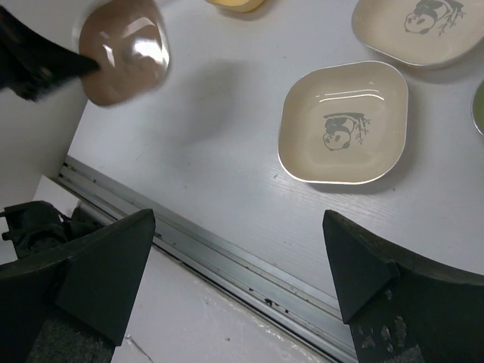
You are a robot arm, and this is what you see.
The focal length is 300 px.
Q1. If a perception system reported the metal rail at <212, 253>'s side relative to the gripper in the camera view without error, which side would it report, right or left?
A1. left

Q2. After spinning the image a half circle, would the held brown plate at <125, 49> lie right or left of centre?
A2. right

Q3. Looking at this photo directly, which side of the picture is the held brown plate at <125, 49> on, left or right?
A3. left

